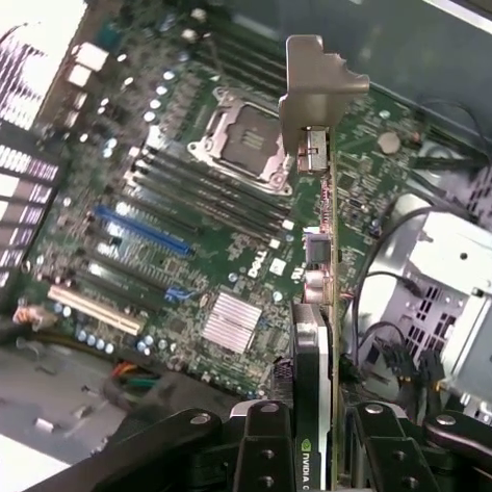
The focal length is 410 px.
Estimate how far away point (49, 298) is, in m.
0.370
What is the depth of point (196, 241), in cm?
37.3
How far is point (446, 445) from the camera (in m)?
0.094
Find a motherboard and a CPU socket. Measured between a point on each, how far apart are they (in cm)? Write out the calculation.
Motherboard: at (166, 255), depth ≈ 37.3 cm
CPU socket: at (240, 143), depth ≈ 37.2 cm
Offset in the image plane ≈ 12.2 cm
Depth offset = 37.3 − 37.2 = 0.1 cm
Total distance = √(offset in the image plane² + depth offset²) = √(12.2² + 0.1²) = 12.2 cm
